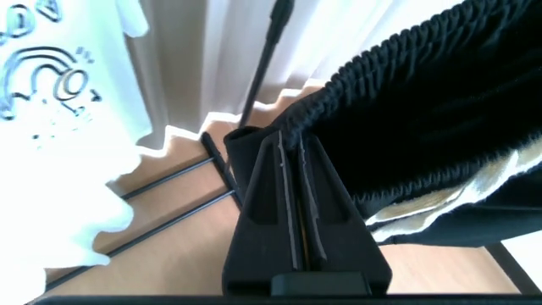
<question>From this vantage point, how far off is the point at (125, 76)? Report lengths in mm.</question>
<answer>Looks like 579 mm.</answer>
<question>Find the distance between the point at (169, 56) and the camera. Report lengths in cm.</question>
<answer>Roughly 79.6 cm from the viewpoint.</answer>
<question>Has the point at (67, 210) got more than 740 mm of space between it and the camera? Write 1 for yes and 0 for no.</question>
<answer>0</answer>
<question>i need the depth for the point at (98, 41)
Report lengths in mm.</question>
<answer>It's roughly 436 mm from the lens.</answer>
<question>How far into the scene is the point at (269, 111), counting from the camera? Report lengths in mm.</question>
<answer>About 1457 mm from the camera.</answer>
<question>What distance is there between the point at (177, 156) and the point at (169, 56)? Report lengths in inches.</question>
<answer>Looks like 19.9 in.</answer>
